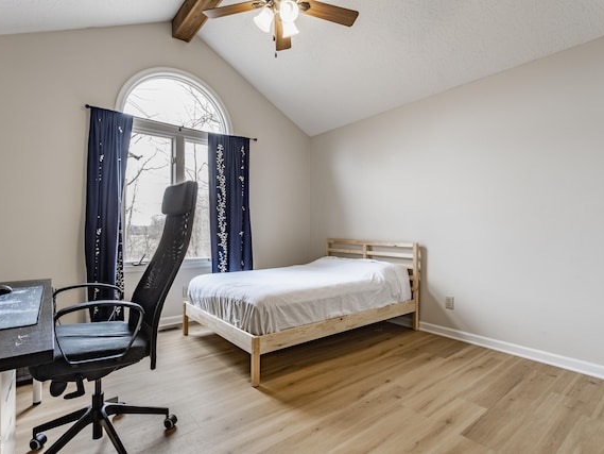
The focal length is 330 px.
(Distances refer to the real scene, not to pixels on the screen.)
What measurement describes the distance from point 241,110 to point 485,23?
277 cm

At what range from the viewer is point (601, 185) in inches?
94.7

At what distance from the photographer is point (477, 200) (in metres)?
3.09

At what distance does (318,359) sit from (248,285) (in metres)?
0.85

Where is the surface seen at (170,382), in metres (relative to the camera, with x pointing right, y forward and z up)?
(-0.94, 2.40, -1.11)

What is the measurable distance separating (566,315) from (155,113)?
438cm

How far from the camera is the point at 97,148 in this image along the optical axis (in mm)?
3162

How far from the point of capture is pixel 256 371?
7.63 ft

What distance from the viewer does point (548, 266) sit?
8.70 ft

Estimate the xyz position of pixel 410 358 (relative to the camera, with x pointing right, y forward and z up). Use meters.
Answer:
(0.91, 2.77, -1.11)

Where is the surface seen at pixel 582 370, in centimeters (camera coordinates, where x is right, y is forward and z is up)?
(213, 247, -109)

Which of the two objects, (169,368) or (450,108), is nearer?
(169,368)

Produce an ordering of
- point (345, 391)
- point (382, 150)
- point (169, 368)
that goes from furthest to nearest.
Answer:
point (382, 150) → point (169, 368) → point (345, 391)

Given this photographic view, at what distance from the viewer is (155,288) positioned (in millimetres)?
1829

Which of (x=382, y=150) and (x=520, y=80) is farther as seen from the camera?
(x=382, y=150)

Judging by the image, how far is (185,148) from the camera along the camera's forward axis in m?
3.95

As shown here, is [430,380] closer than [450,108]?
Yes

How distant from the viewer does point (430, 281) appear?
3456mm

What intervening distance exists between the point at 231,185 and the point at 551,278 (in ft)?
10.9

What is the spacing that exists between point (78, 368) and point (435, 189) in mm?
3208

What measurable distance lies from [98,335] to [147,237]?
6.80ft

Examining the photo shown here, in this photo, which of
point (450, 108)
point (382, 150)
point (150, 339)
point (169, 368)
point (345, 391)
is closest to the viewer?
point (150, 339)

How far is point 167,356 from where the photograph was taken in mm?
2853
